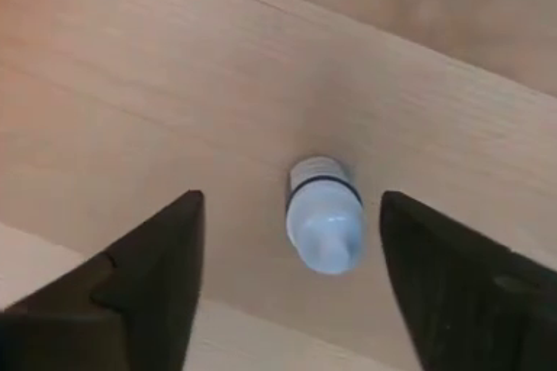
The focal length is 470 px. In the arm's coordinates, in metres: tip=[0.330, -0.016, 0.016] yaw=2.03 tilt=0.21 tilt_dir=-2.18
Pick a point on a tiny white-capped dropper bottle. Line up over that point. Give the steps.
Tiny white-capped dropper bottle: at (322, 218)
Going straight down, the gripper lands at: (304, 215)
Gap right in the picture ≈ 0.003 m
Gap up in the picture ≈ 0.002 m
Picture right, in the arm's axes = (cos(yaw), sin(yaw)) = (cos(2.03), sin(2.03)) = (-0.443, 0.896)
Picture up, in the arm's axes = (-sin(yaw), cos(yaw)) = (-0.896, -0.443)
Move = gap right × picture right + gap up × picture up = 0.003 × (-0.443, 0.896) + 0.002 × (-0.896, -0.443) = (-0.003, 0.002) m
Target = tip + move = (0.330, -0.016) + (-0.003, 0.002) = (0.327, -0.014) m
Distance to move = √((-0.003)² + 0.002²) = 0.004 m
Lined up already (within 0.02 m)? 0.004 < 0.02, so yes
